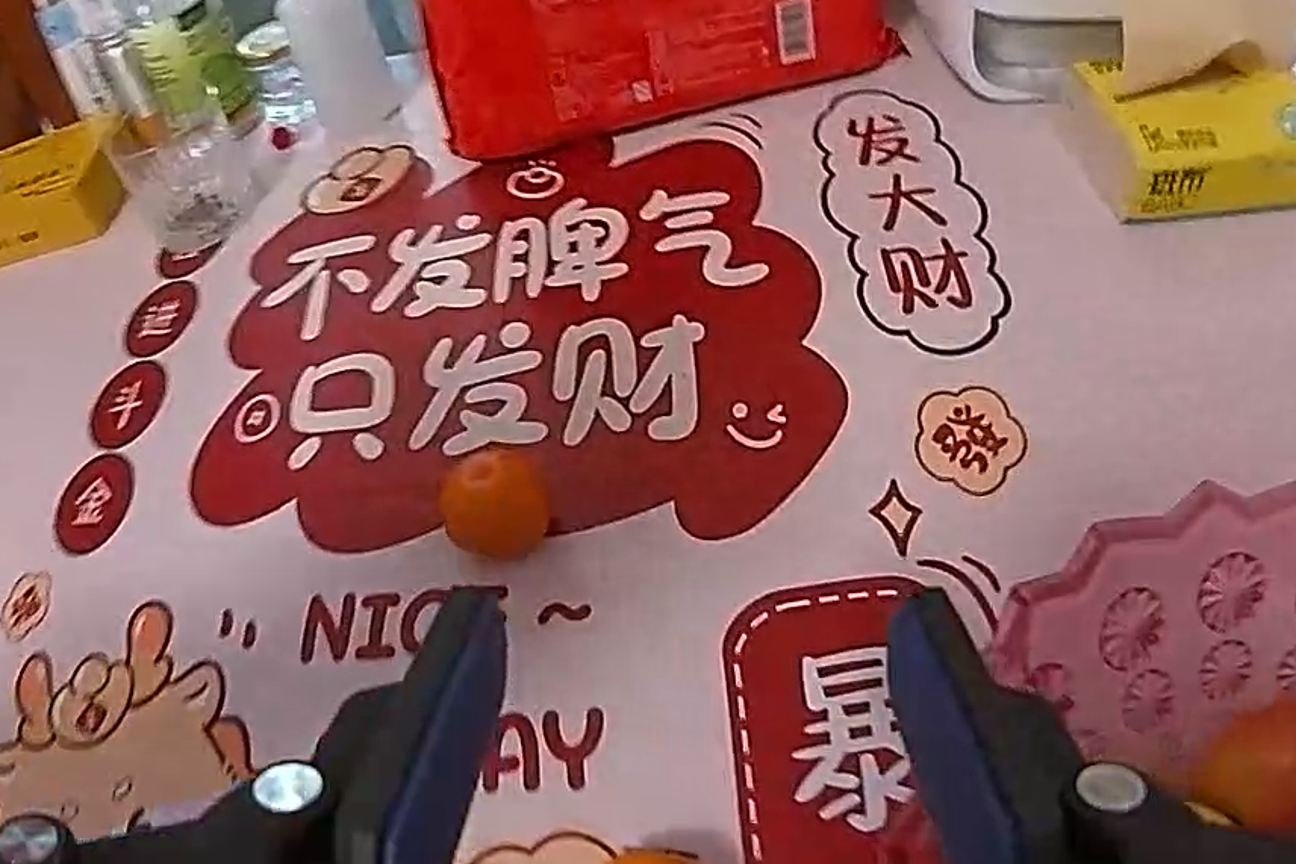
<question>If the image is rotated 180 degrees, which side of the red apple does the lone orange near x=495, y=498 end up on: right or left?</question>
<answer>Right</answer>
<question>Of the two sideways gaps around the red apple, is the gap to the left border the smaller one?</question>
<answer>No</answer>
<question>If a grasp were aimed at the exact centre of this view, on which side of the small yellow box near x=28, y=195 would the gripper close, right or left?</question>
<answer>Right</answer>
<question>With only the camera's flash as light, would the red apple receive less flash light than the lone orange near x=495, y=498?</question>
<answer>No</answer>
